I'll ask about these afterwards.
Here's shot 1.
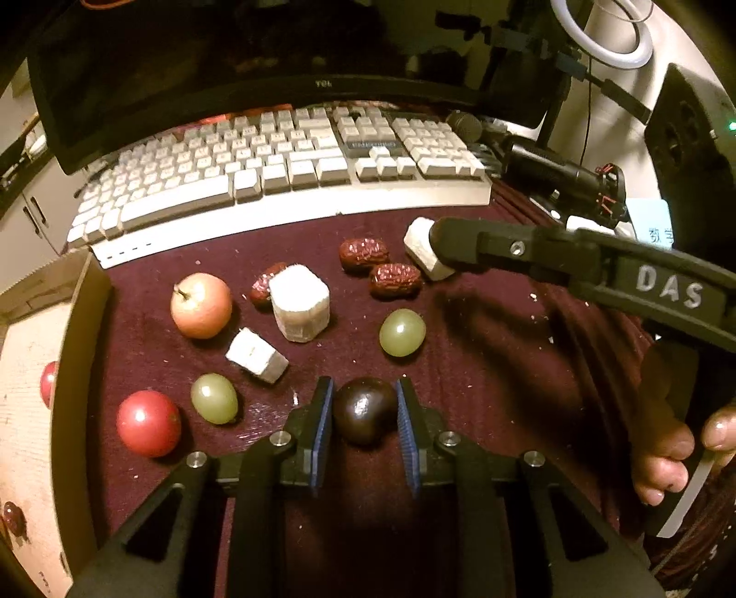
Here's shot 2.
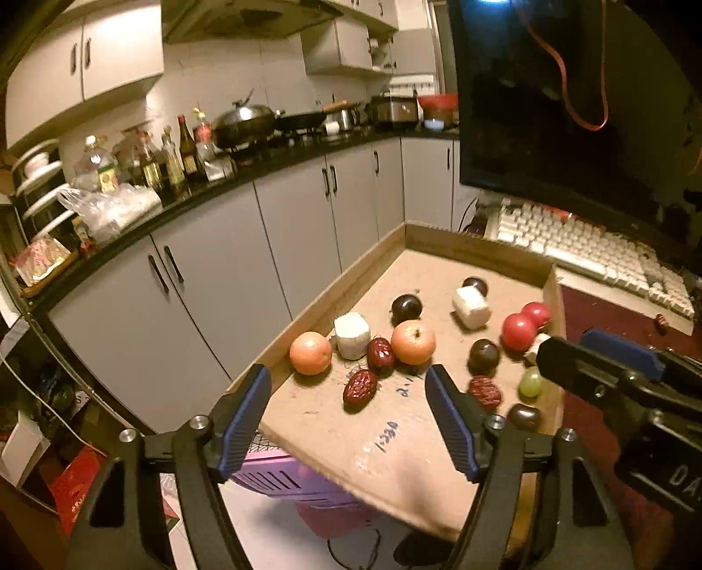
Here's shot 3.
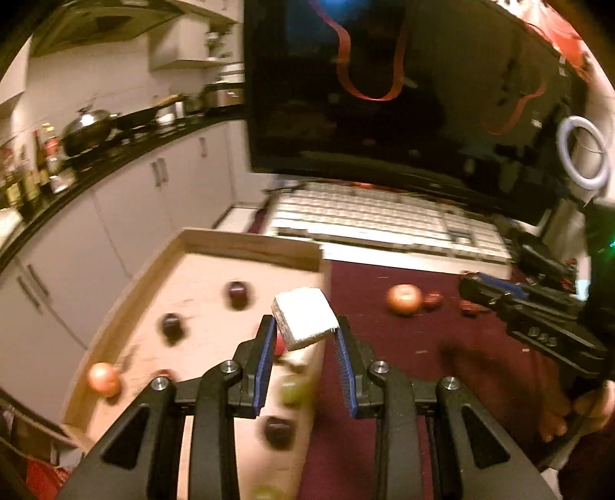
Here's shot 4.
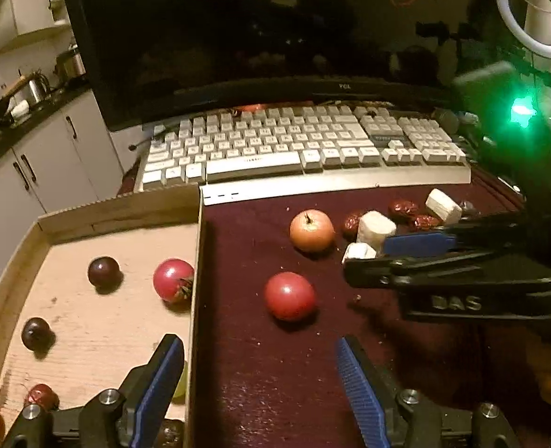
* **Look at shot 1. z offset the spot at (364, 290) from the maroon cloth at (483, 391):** 2.9 cm
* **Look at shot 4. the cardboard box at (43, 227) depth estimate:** 23.5 cm
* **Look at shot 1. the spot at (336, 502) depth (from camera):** 9.8 cm
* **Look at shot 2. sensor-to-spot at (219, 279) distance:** 77.2 cm
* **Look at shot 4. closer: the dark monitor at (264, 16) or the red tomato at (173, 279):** The red tomato
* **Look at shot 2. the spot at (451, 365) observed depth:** 19.4 cm
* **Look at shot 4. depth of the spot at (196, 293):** 16.8 cm
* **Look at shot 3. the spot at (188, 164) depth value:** 106.3 cm
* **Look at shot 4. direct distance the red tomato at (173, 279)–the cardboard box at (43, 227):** 19.2 cm
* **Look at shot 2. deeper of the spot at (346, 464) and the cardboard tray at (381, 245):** The cardboard tray at (381, 245)
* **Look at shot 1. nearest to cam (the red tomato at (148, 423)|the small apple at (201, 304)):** The red tomato
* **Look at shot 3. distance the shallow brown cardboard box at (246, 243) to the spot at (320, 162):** 20.1 cm
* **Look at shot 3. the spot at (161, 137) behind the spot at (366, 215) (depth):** 47.1 cm
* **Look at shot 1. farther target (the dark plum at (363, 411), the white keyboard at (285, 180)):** The white keyboard
